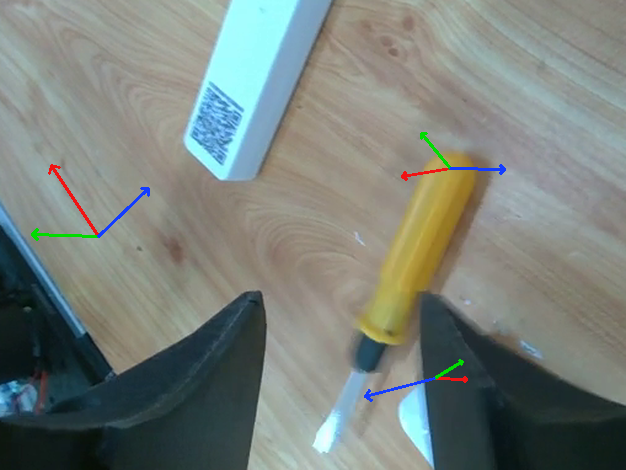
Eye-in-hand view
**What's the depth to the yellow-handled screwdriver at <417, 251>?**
7.4 inches

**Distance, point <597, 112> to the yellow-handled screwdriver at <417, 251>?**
2.8 inches

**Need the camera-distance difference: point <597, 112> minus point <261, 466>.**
-4.6 inches

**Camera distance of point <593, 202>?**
6.3 inches

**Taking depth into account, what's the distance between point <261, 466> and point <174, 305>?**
4.0 inches

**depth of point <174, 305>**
12.1 inches

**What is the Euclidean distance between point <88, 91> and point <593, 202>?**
11.9 inches

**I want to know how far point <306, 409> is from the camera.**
9.8 inches

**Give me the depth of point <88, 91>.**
13.4 inches

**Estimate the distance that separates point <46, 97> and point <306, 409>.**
11.3 inches

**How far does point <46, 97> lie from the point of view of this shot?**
14.9 inches

